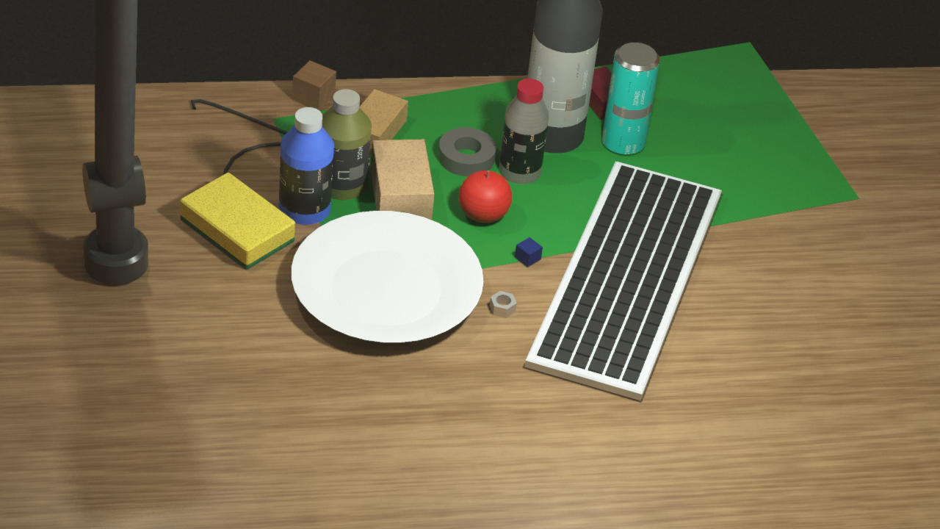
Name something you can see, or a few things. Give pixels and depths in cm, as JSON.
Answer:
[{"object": "keyboard", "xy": [625, 281], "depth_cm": 259.3}, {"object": "can", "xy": [630, 98], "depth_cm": 271.8}]

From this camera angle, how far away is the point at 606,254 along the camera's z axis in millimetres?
2624

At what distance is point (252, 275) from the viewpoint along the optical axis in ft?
8.454

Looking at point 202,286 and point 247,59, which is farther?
point 247,59

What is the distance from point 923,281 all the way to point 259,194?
30.10 inches

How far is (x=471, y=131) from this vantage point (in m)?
2.761

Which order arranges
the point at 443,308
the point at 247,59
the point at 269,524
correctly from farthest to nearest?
1. the point at 247,59
2. the point at 443,308
3. the point at 269,524

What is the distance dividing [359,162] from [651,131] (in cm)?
38.6

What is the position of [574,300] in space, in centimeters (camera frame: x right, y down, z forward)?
(11.5, 4.0, 256.4)

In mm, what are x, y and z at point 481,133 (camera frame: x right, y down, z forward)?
(13, -155, 2760)

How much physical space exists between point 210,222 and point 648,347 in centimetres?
50.4

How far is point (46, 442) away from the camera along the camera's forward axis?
237.2 cm

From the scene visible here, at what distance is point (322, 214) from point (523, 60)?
157.2cm

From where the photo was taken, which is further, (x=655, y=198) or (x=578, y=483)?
(x=655, y=198)

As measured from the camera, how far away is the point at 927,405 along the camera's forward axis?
2.514m

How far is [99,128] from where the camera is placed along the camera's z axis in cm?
240.1

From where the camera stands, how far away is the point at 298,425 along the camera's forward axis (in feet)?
7.931

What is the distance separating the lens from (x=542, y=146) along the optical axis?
2.703 meters
